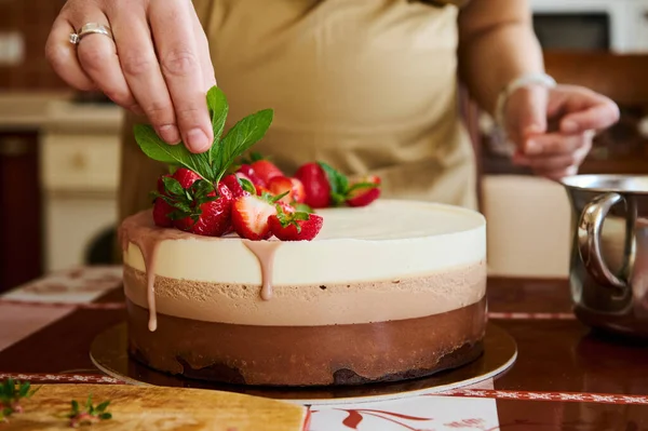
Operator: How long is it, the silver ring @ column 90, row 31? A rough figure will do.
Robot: It measures roughly 21 mm.
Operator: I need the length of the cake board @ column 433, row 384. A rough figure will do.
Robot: 218 mm end to end.
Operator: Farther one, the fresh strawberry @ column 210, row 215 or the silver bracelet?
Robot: The silver bracelet is further away.
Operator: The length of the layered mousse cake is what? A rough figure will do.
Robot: Looks like 187 mm.
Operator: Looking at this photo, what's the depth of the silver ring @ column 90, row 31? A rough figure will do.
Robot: Around 660 mm.
